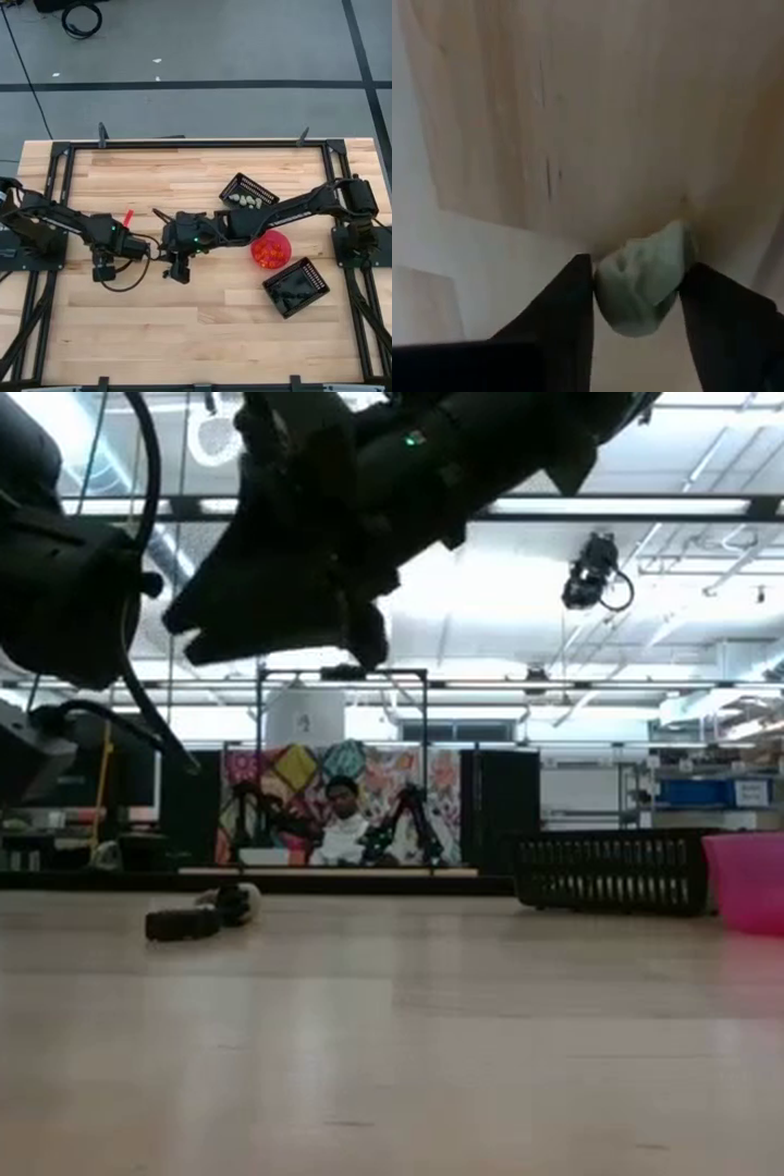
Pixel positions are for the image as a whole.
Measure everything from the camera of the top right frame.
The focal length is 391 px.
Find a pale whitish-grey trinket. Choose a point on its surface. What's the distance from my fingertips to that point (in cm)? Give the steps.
Where the fingertips would meet: at (660, 281), depth ≈ 11.0 cm
Pale whitish-grey trinket: at (645, 291), depth ≈ 9.1 cm
Forward = object depth - fingertip depth = 9.1 - 11.0 = -1.9 cm
Right of the fingertips ≈ -0.5 cm
Down from the fingertips ≈ -0.1 cm
Total distance = sqrt(forward^2 + right^2 + down^2) = sqrt((-1.9)^2 + (-0.5)^2 + (-0.1)^2) = 2.0 cm
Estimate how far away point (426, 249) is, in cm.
12.0
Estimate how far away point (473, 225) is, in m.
0.109
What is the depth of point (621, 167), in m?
0.089
